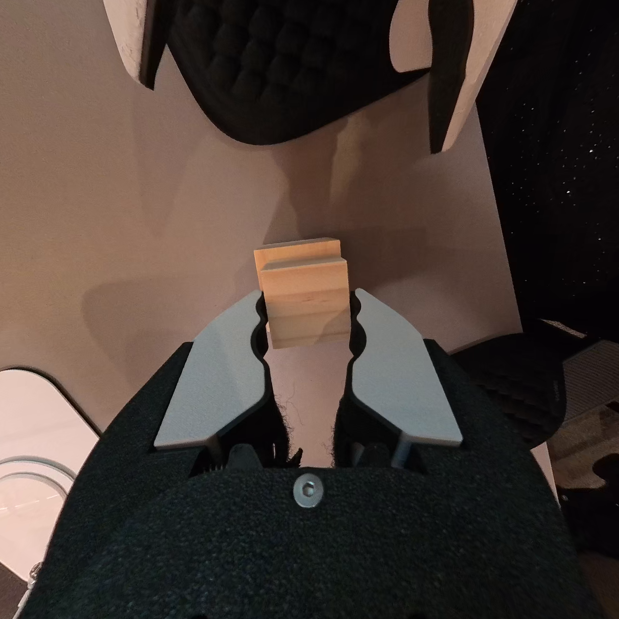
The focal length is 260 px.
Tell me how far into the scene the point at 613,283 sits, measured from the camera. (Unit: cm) 23.0
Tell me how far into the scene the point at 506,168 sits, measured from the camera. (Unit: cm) 20.1
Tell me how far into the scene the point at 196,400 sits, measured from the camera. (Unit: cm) 7.2
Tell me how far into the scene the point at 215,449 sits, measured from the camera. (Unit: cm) 6.3
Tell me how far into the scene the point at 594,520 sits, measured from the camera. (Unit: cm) 70.3
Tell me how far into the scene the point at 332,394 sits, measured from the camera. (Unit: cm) 24.0
